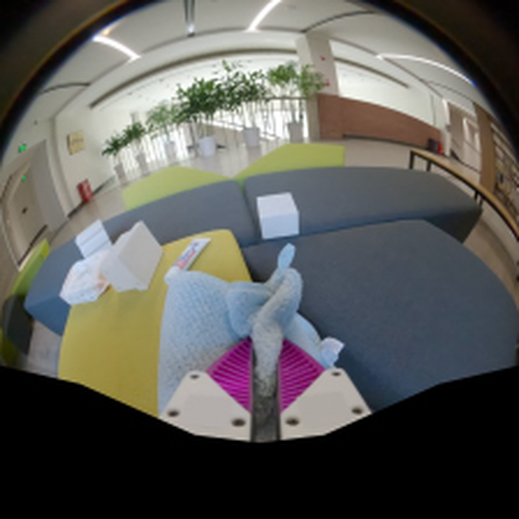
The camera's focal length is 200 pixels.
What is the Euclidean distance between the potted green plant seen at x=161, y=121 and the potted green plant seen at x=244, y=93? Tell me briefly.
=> It's about 120.9 inches.
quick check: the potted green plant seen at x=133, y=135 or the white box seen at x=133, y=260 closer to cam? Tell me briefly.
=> That's the white box.
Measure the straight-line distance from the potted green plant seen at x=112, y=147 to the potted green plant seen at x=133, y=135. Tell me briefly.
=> About 31.4 inches apart.
